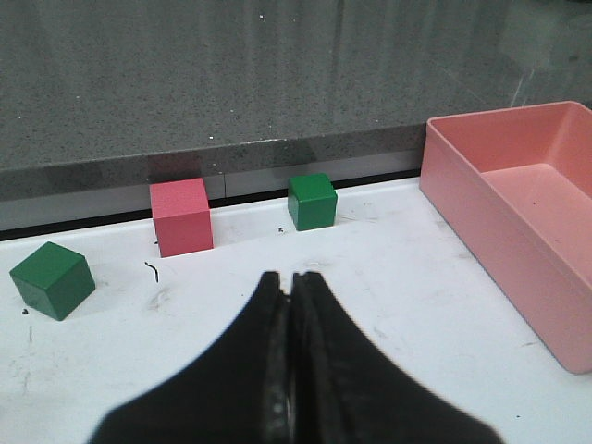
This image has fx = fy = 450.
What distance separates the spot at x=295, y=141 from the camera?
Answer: Around 54.4 centimetres
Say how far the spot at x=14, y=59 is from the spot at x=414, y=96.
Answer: Around 58.4 centimetres
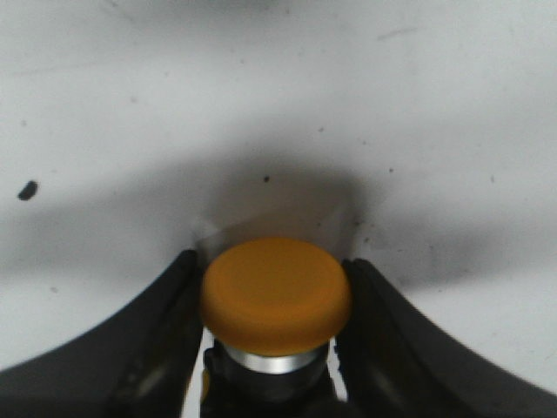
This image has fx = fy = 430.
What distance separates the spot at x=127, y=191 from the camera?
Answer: Around 10.9 centimetres
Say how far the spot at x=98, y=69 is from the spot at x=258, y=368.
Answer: Around 7.6 centimetres
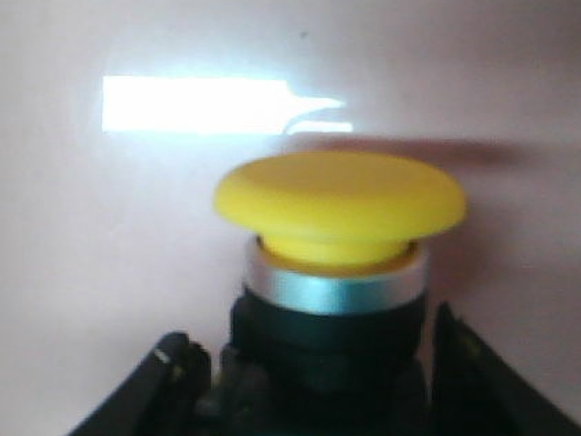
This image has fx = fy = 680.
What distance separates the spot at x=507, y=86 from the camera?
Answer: Around 13.2 centimetres
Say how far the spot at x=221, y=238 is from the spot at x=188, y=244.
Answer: Around 0.8 centimetres
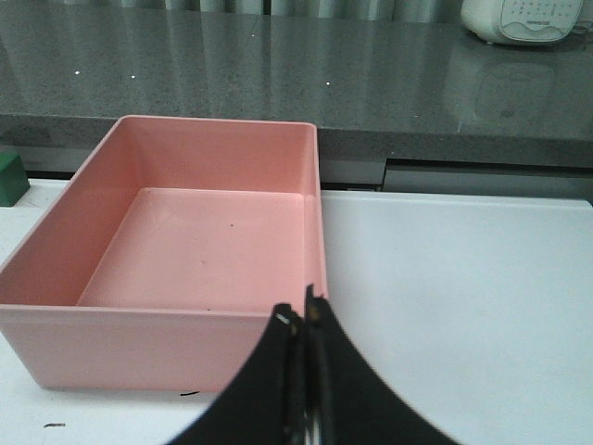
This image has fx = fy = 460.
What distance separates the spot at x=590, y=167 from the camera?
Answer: Around 60.8 centimetres
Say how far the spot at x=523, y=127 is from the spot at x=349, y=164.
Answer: Around 23.1 centimetres
